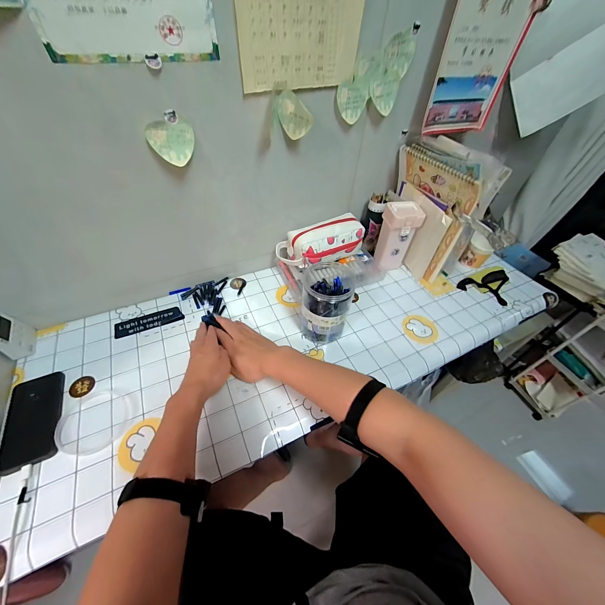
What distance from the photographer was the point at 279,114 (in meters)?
0.478

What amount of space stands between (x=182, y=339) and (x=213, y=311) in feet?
0.291

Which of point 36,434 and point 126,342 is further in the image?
point 126,342

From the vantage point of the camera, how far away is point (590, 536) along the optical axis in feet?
0.654

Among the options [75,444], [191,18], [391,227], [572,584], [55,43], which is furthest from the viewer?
[391,227]

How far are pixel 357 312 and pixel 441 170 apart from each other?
1.163 ft

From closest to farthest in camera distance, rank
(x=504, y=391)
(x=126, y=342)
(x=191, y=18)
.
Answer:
(x=191, y=18)
(x=126, y=342)
(x=504, y=391)

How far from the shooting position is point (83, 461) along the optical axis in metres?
0.408

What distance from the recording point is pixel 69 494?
382 mm

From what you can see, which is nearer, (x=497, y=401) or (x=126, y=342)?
(x=126, y=342)

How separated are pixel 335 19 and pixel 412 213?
14.77 inches

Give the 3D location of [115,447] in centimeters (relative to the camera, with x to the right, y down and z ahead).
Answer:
(-29.9, 23.2, 42.2)

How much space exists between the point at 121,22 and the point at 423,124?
0.566 m

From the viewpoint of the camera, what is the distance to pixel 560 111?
657mm

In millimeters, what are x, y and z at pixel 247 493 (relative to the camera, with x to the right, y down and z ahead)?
(-170, 594, 822)

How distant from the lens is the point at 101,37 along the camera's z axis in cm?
33.2

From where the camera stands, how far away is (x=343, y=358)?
0.564 metres

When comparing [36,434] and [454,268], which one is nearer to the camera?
[36,434]

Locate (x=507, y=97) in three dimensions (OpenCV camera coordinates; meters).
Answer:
(0.523, -0.522, 0.673)

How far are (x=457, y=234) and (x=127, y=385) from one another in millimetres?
758

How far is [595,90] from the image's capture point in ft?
2.007

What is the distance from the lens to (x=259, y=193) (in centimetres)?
56.1

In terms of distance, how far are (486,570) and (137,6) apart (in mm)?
700
